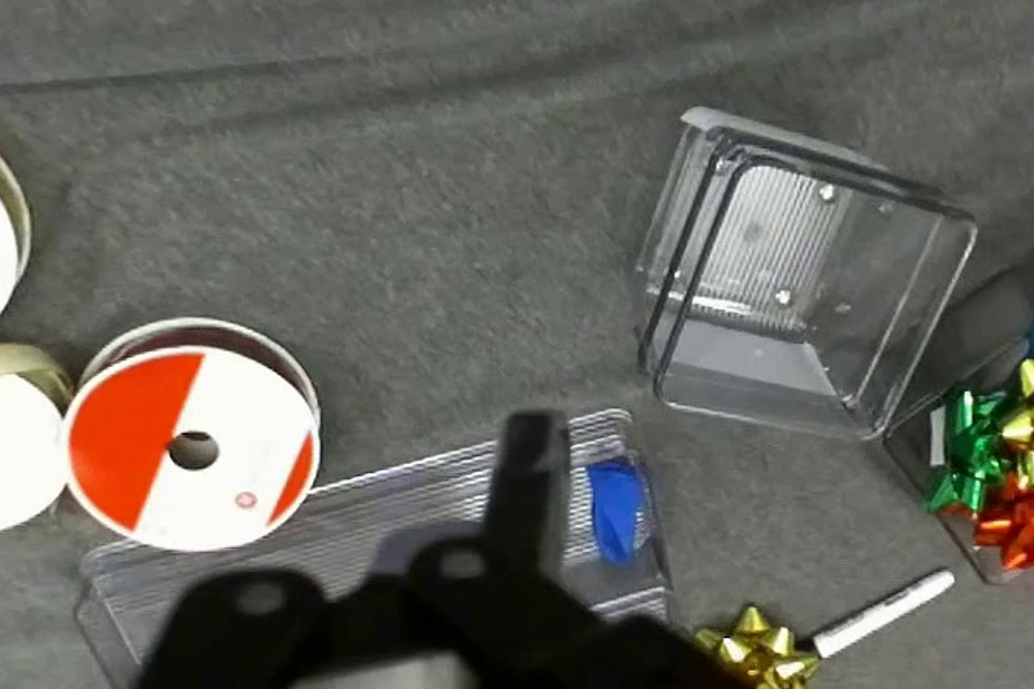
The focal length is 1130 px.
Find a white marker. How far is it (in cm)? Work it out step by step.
Pixel: (843, 634)
Edge pixels: (816, 649), (953, 573)
Span in the image = √((953 − 816)² + (649 − 573)²) = 157 px
Actual span ≈ 9.2 cm
Depth = focal length × actual span / span in the image = 1130 × 9.2 / 157 = 66.2 cm
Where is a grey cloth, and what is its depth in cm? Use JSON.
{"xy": [330, 17], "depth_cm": 43.4}
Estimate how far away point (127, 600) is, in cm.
52.8
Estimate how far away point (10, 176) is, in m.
0.43
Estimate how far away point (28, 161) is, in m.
0.43
